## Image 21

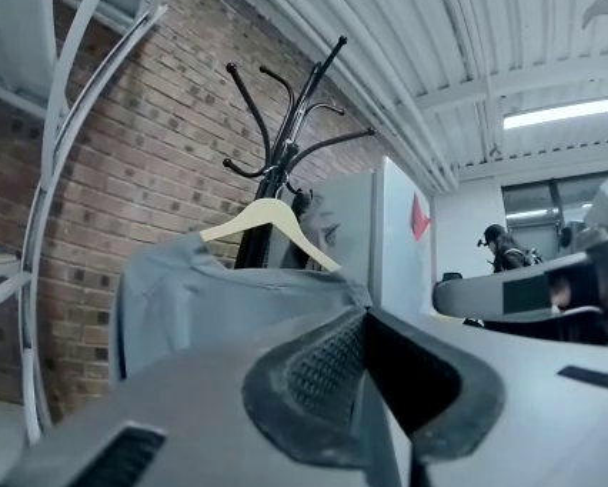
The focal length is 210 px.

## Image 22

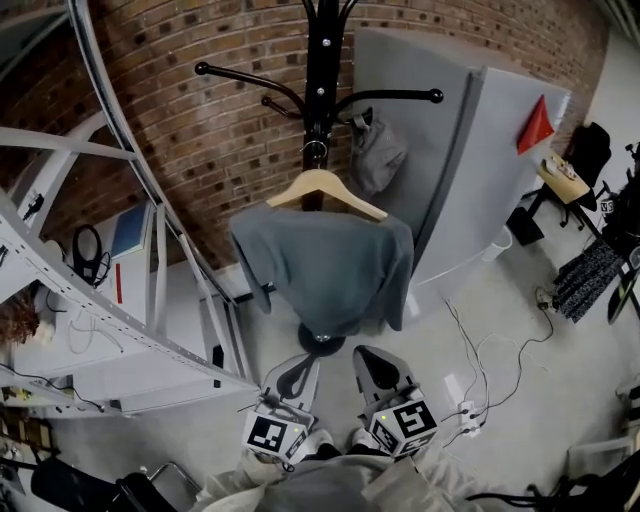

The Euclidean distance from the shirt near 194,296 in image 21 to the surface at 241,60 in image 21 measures 44.8 inches.
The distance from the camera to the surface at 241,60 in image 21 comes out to 35.0 inches.
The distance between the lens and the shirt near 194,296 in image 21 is 14.4 inches.
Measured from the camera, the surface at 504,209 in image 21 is 97.6 inches away.
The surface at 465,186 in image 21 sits 106.3 inches from the camera.
